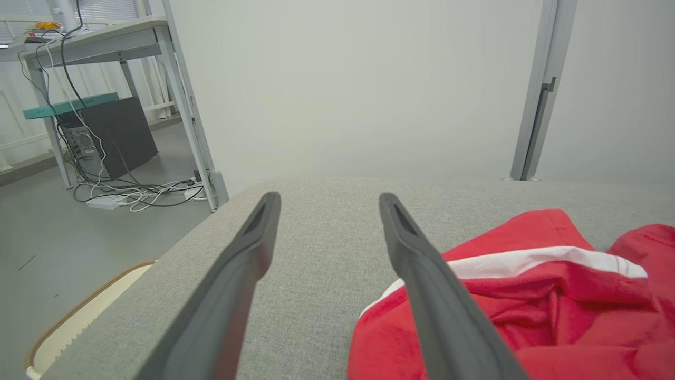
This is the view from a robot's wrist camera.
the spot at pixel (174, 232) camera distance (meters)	1.118
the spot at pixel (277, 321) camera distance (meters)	0.233
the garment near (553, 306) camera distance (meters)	0.192
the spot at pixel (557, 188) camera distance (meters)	0.397
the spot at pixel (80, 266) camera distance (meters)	0.984
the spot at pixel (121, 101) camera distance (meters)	1.669
